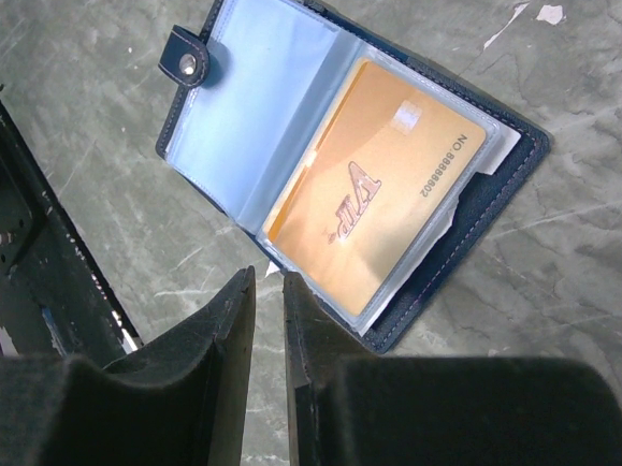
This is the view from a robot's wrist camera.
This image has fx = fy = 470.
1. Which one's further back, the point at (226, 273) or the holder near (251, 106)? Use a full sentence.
Seen from the camera, of the point at (226, 273) and the holder near (251, 106) the further one is the point at (226, 273).
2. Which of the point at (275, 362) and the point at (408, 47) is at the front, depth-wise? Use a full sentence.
Weighing the point at (275, 362) against the point at (408, 47) for camera distance, the nearer is the point at (408, 47).
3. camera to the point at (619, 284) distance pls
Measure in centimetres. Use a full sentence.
The distance from the camera to the point at (619, 284) is 15.4 centimetres.
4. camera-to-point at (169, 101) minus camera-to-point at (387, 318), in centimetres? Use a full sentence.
Subtracting the depth of the point at (387, 318) from that of the point at (169, 101) gives 5.4 centimetres.
